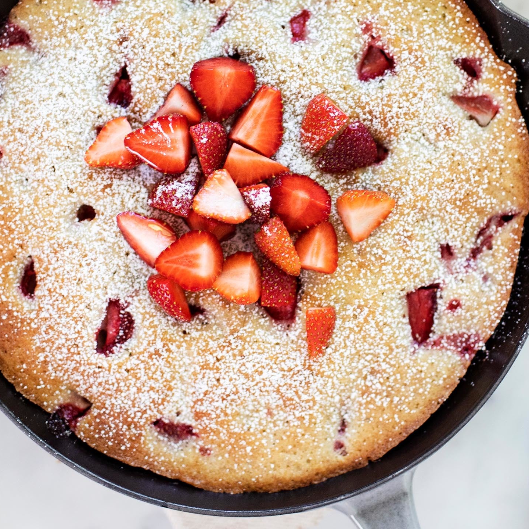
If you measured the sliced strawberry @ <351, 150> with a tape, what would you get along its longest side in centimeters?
The true length of the sliced strawberry @ <351, 150>, not its pixel size, is 2.7 cm.
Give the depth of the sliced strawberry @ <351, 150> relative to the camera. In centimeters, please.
Looking through the camera, the sliced strawberry @ <351, 150> is about 35.2 cm away.
